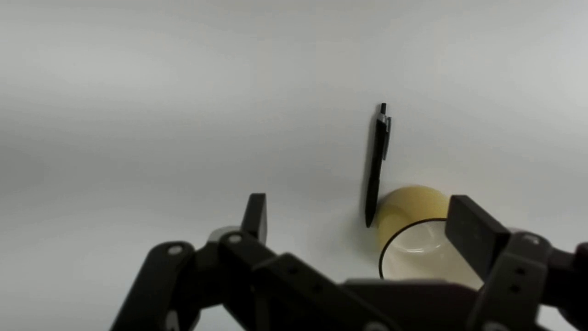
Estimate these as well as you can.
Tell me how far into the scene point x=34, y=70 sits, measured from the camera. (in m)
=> 0.370 m
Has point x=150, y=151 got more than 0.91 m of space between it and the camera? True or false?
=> false
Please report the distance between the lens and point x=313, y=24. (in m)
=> 0.323 m
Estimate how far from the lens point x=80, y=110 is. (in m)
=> 0.381 m
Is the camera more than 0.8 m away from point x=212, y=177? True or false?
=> false
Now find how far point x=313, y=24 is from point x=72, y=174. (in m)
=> 0.337 m
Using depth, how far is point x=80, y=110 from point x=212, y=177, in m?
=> 0.165 m
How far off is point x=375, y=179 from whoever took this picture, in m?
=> 0.369 m
